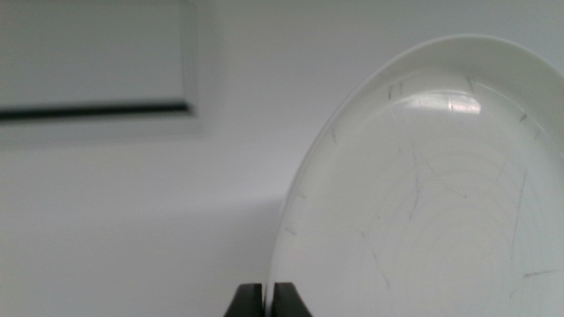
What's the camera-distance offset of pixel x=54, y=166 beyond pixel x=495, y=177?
0.120 m
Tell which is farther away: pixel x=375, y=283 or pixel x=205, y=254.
pixel x=205, y=254
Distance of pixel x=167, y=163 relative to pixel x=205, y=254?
0.071 m
